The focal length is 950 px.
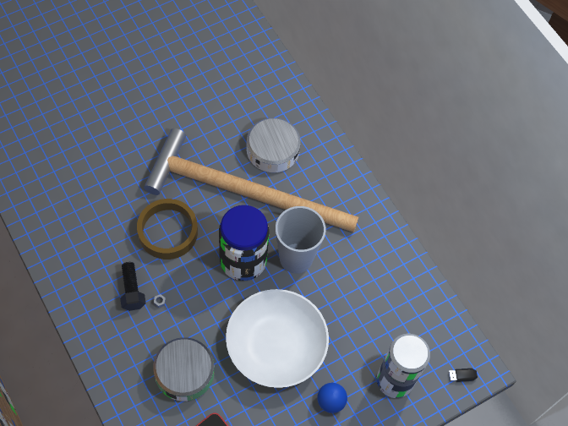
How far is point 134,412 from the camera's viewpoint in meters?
1.325

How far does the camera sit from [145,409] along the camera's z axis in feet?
4.358

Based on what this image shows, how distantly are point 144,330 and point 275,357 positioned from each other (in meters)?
0.196

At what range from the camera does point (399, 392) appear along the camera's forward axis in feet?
4.341

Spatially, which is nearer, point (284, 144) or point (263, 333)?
point (263, 333)

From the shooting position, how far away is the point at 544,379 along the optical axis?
2.030m

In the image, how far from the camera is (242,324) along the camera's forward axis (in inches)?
54.13

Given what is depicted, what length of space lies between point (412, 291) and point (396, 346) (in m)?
0.195

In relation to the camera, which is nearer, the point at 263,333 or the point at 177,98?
the point at 263,333

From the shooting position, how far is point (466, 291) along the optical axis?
2.193m

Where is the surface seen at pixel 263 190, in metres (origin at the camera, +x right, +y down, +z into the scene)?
(-0.032, -0.034, 1.461)

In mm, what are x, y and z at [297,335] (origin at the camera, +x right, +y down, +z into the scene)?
(19, 178, 1384)

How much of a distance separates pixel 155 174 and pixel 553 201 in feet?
2.311

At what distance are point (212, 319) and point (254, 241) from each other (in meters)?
0.155

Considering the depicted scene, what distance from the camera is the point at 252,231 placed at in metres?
1.321

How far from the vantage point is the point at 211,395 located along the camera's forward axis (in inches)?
52.84

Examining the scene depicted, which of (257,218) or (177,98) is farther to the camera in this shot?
(177,98)

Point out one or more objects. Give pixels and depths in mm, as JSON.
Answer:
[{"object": "plug", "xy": [463, 374], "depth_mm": 1364}, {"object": "ball", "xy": [332, 397], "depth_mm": 1308}, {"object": "cup", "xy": [299, 235], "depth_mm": 1426}]
